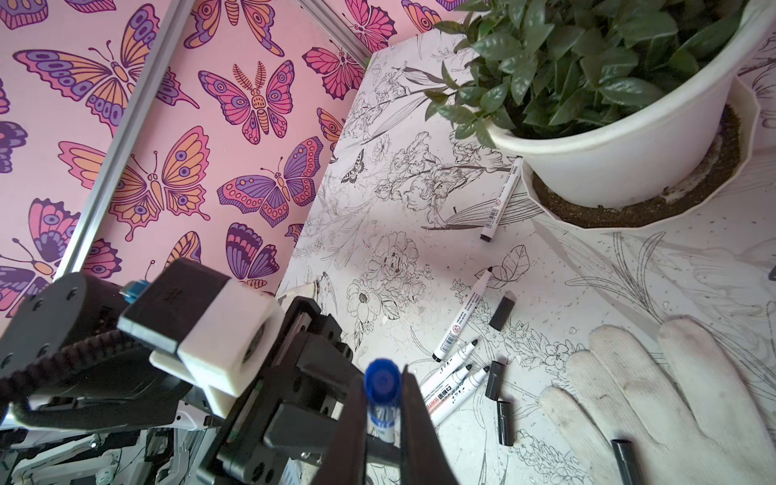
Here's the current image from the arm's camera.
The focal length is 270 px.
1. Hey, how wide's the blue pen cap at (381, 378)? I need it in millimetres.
11
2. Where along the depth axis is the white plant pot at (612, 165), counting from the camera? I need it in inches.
7.6
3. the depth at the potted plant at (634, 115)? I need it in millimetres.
150
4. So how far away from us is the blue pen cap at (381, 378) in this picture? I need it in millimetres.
84
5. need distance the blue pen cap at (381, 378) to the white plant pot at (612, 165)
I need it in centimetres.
21.7
